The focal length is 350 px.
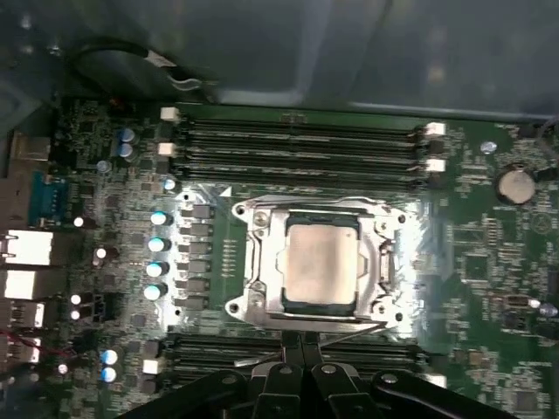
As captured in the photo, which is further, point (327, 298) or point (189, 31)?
point (327, 298)

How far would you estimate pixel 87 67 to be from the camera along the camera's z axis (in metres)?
0.164

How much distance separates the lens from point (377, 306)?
0.625 feet

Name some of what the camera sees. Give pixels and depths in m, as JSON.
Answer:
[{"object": "cpu cover", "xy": [382, 263], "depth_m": 0.194}]

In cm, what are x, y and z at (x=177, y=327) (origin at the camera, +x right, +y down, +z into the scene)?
(-5.6, 6.5, 19.6)

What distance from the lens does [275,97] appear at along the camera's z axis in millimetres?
203

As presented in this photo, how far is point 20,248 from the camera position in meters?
0.169

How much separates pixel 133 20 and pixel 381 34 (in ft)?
0.327

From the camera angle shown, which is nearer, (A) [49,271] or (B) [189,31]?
(B) [189,31]

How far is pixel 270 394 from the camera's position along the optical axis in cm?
9.5

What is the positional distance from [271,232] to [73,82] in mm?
131

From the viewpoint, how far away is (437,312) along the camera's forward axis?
19.8cm

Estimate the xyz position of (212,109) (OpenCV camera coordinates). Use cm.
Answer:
(-3.8, -6.2, 20.5)

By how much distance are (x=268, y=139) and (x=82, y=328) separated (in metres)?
0.151

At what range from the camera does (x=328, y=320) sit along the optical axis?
19.2 cm

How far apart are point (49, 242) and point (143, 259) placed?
0.047m

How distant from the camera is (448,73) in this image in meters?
0.162

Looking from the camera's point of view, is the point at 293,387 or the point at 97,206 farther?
the point at 97,206
